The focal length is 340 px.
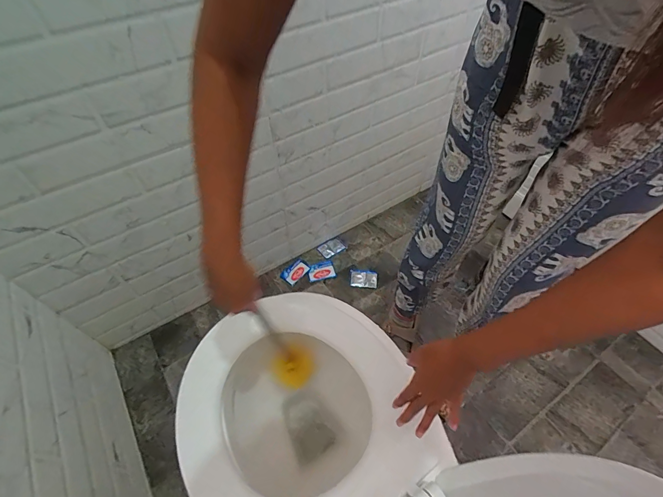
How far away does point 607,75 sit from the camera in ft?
1.118

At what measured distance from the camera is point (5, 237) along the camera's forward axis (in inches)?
23.82

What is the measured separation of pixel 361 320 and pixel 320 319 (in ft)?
0.250

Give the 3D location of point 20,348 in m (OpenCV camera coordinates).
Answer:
(-0.528, 0.170, 0.585)

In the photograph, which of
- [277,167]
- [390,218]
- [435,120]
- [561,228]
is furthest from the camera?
[390,218]

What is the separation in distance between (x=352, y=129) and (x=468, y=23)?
0.416 metres

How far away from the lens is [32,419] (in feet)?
1.751

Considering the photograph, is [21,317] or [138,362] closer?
[21,317]

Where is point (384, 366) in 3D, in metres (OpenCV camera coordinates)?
(0.090, 0.201, 0.584)

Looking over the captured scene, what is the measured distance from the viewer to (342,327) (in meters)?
0.634

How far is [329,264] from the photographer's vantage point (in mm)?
1173

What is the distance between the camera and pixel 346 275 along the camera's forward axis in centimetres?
115.8

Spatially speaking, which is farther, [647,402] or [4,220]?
[647,402]

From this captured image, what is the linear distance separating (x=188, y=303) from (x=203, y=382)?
0.516m

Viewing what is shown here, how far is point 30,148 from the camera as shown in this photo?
0.537 m

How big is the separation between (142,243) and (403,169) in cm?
83.4

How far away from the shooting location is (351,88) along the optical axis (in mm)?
836

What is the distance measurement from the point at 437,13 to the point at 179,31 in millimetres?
594

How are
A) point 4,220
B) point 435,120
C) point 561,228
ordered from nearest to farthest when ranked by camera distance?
point 561,228 < point 4,220 < point 435,120

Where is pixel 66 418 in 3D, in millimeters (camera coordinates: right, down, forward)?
(-475, 306, 619)

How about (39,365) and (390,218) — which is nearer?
(39,365)

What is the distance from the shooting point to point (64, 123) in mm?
545

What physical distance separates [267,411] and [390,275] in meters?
0.610
